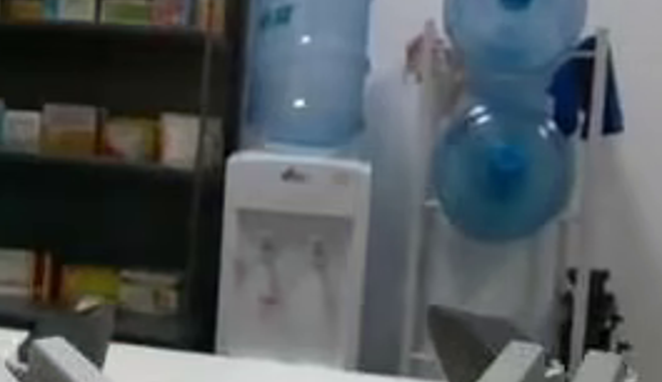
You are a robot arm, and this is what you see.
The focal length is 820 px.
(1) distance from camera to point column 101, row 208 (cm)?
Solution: 207 centimeters
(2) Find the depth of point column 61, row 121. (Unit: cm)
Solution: 196 centimeters
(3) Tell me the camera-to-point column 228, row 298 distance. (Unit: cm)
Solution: 171 centimeters
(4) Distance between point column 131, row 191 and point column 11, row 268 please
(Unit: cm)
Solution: 36 centimeters
